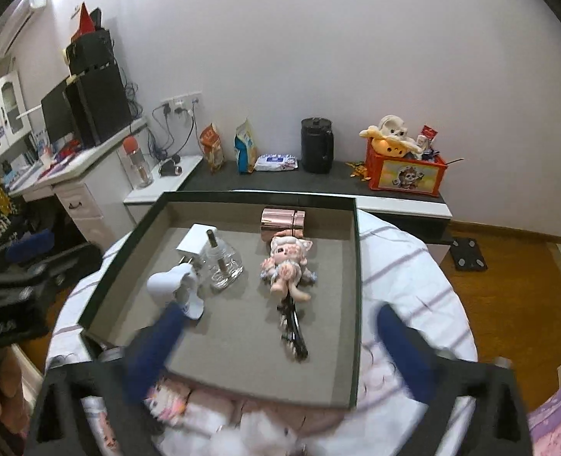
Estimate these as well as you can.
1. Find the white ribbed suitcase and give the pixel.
I don't see any white ribbed suitcase in this image.
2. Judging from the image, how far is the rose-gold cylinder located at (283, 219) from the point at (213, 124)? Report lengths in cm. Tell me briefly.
Between the rose-gold cylinder located at (283, 219) and the point at (213, 124), the distance is 99.2 cm.
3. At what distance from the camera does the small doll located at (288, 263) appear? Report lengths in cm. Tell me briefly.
The estimated depth of the small doll located at (288, 263) from the camera is 21.3 cm.
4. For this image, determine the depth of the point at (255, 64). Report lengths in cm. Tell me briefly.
The range from the camera to the point at (255, 64) is 84.9 cm.
